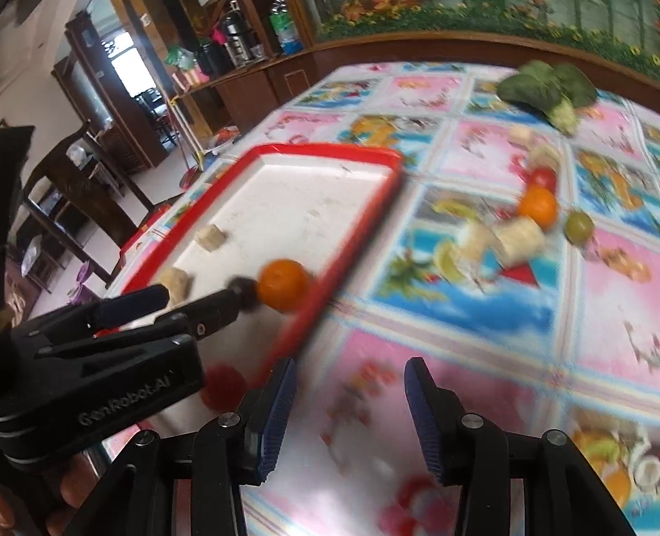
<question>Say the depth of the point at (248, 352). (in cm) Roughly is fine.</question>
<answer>19 centimeters</answer>
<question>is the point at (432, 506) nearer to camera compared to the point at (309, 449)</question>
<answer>yes</answer>
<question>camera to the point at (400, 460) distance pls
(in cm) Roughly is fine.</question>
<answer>13 centimeters</answer>
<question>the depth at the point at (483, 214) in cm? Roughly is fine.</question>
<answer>21 centimeters</answer>
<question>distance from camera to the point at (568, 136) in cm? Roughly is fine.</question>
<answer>24 centimeters</answer>
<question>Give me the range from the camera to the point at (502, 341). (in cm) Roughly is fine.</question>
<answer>15 centimeters</answer>
